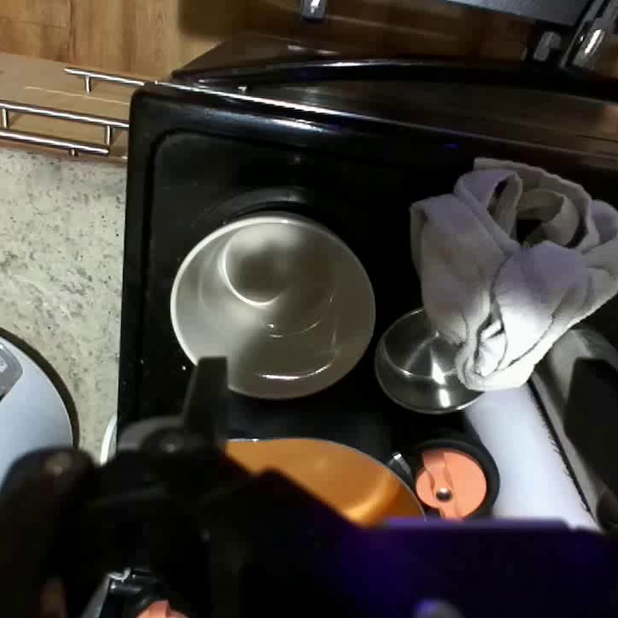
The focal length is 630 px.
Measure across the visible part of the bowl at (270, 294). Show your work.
Physical size ≈ 15.6 cm
Edges: (193, 248), (356, 364)
Size in pixels = √((356 - 193)² + (364 - 248)²) = 200 px
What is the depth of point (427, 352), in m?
0.557
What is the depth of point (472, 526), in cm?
9.6
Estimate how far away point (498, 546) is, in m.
0.091
